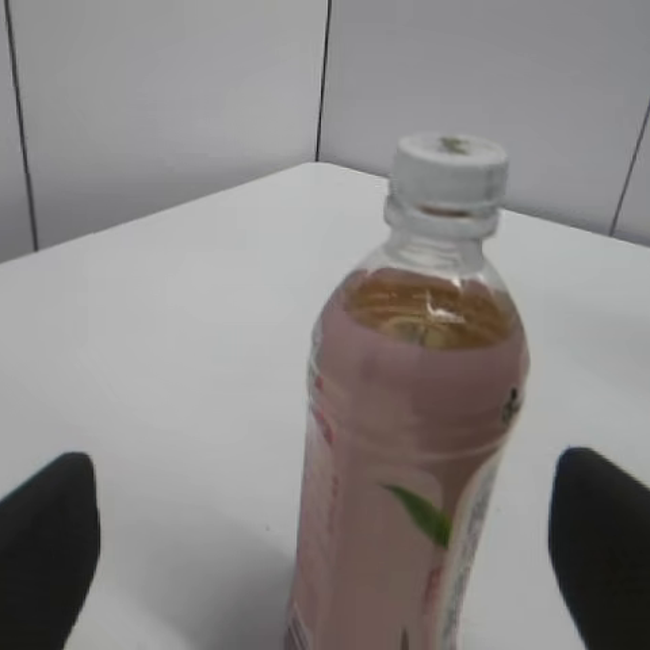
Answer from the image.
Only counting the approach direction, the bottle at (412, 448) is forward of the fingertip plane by 5 cm.
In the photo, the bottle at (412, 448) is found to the right of the gripper.
